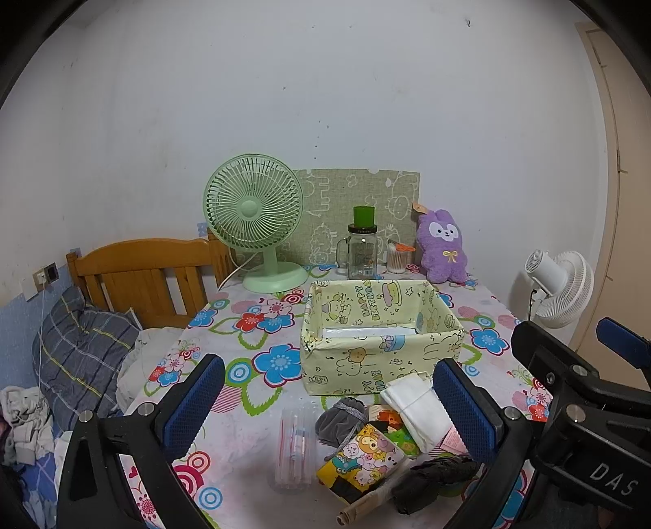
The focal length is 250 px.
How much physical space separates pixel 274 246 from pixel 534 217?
0.909m

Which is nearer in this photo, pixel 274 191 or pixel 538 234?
pixel 274 191

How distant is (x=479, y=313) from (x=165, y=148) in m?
0.998

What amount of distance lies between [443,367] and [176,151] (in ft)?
2.827

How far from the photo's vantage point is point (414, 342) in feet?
0.865

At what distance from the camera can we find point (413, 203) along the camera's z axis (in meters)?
0.681

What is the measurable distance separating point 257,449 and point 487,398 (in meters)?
0.256

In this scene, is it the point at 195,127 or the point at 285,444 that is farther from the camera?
the point at 195,127

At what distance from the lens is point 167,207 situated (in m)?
0.676

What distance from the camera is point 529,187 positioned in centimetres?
62.8

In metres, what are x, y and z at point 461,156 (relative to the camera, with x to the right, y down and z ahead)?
(0.403, -0.390, 0.611)

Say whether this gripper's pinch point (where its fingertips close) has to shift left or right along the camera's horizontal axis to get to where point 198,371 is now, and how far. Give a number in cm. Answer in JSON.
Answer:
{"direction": "left", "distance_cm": 5.3}

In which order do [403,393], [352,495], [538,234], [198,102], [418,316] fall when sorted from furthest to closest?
1. [538,234]
2. [198,102]
3. [418,316]
4. [403,393]
5. [352,495]

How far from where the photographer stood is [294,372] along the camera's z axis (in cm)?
34.9

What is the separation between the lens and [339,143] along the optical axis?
61.6cm

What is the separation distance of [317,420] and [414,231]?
626 millimetres

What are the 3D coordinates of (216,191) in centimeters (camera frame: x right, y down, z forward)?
(-23.3, -19.3, 45.9)

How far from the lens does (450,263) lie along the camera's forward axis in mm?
598

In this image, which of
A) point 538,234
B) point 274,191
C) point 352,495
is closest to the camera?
point 352,495

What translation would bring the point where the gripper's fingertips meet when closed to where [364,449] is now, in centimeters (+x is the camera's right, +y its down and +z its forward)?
(3.3, 11.6, 6.2)

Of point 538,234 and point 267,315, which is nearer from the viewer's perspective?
point 267,315

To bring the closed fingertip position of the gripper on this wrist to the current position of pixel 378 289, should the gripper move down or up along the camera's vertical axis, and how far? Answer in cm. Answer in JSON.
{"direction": "up", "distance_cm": 2.7}

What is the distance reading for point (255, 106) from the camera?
56.2cm

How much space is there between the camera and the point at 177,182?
645 millimetres

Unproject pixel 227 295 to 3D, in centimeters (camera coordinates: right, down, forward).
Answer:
(-24.9, 2.6, 58.4)

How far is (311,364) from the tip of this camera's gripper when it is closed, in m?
0.156

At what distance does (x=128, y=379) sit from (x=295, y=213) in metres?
0.548
